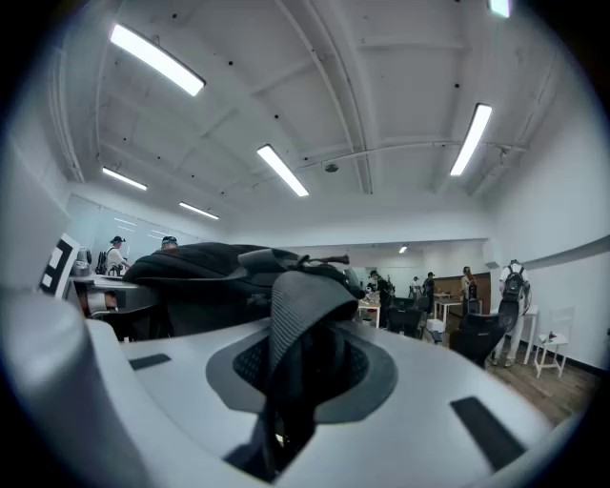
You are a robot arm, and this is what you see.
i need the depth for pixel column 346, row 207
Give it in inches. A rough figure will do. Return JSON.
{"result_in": 141}
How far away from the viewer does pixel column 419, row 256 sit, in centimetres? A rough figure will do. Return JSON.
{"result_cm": 522}
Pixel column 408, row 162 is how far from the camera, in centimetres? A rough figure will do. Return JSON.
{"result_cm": 234}
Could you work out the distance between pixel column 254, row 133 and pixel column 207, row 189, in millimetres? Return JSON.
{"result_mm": 2570}
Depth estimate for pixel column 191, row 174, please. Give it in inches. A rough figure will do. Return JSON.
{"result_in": 124}
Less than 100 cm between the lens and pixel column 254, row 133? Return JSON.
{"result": false}
